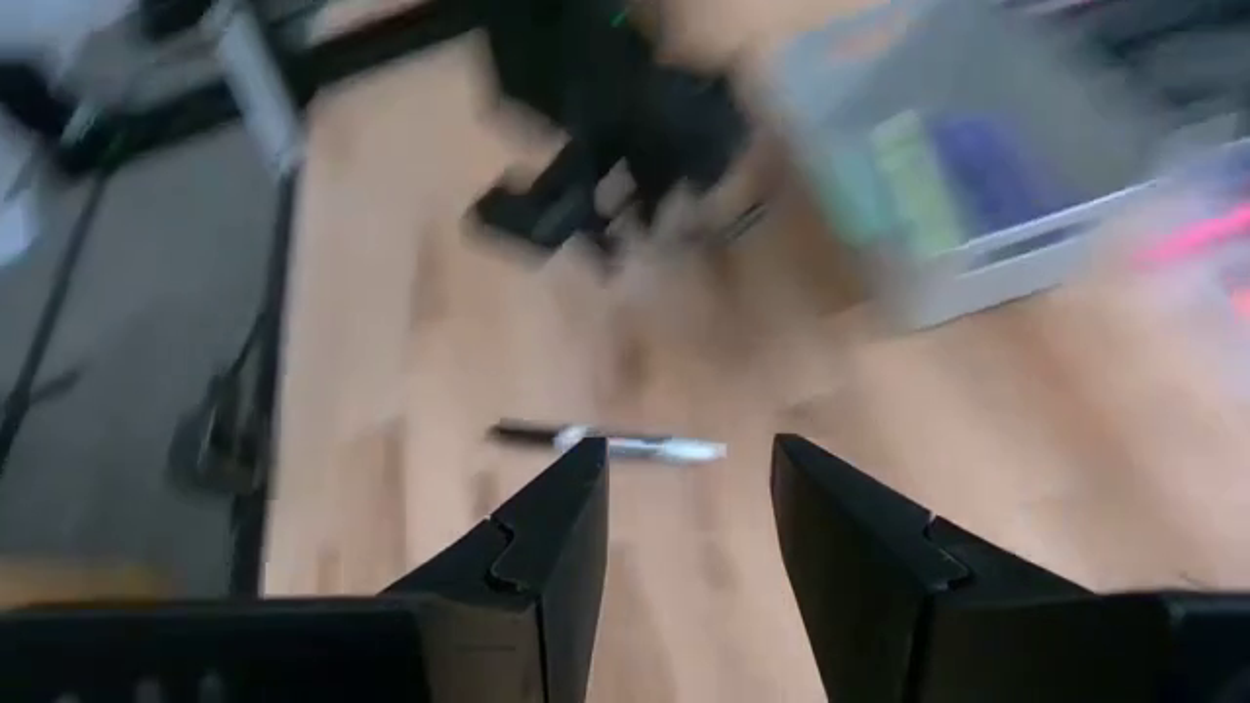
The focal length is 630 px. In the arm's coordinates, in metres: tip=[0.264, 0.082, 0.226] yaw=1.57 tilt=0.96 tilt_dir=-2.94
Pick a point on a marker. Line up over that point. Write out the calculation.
Marker: pixel (674, 450)
Spot straight below the gripper: (794, 646)
Error right in the image ≈ -0.053 m
Error up in the image ≈ 0.105 m
Image right, in the arm's axes = (cos(yaw), sin(yaw)) = (cos(1.57), sin(1.57)) = (0.001, 1.000)
Image up, in the arm's axes = (-sin(yaw), cos(yaw)) = (-1.000, 0.001)
Move = error right × image right + error up × image up = -0.053 × (0.001, 1.000) + 0.105 × (-1.000, 0.001) = (-0.105, -0.053) m
Target = tip + move = (0.264, 0.082) + (-0.105, -0.053) = (0.159, 0.029) m
Distance to move = √((-0.105)² + (-0.053)²) = 0.118 m
Lined up before the move (within 0.02 m)? 0.118 ≥ 0.02, so no
